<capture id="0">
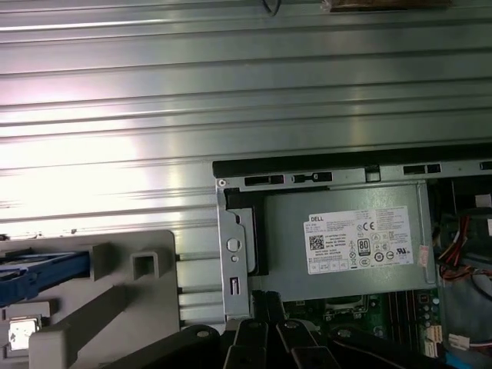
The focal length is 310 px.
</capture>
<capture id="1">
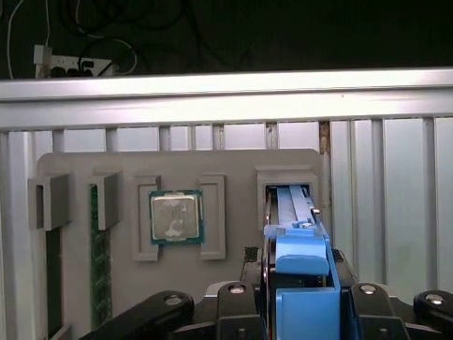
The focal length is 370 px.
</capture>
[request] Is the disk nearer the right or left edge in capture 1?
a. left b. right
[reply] b
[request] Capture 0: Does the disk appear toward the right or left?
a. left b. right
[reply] a
